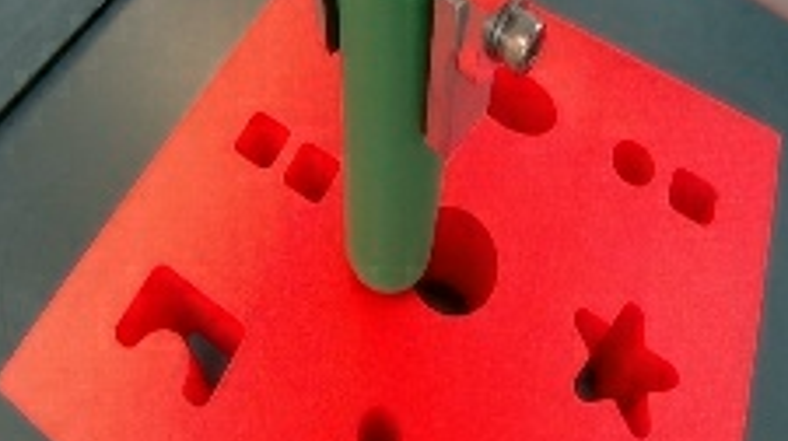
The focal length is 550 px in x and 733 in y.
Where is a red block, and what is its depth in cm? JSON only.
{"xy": [562, 397], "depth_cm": 18.6}
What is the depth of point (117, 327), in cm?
19.3
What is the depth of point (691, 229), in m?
0.21
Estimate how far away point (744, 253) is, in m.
0.21
